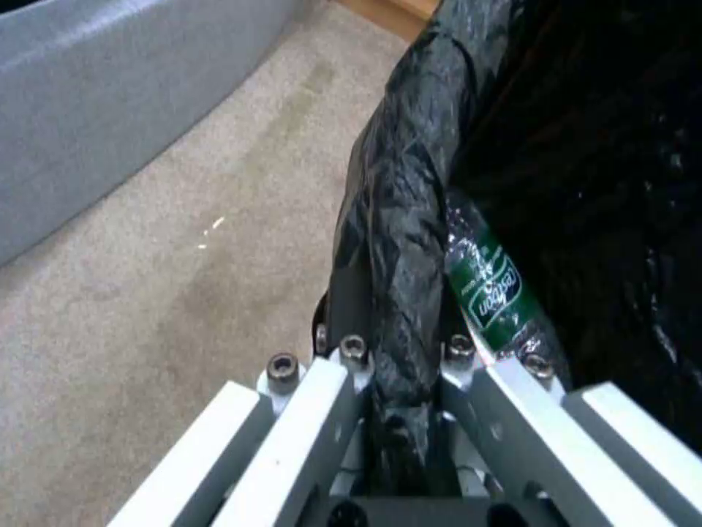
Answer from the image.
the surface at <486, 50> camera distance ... 133 millimetres
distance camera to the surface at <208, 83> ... 554 millimetres
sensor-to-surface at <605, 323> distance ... 215 millimetres
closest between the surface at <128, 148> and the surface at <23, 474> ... the surface at <23, 474>
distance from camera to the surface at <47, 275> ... 420 millimetres
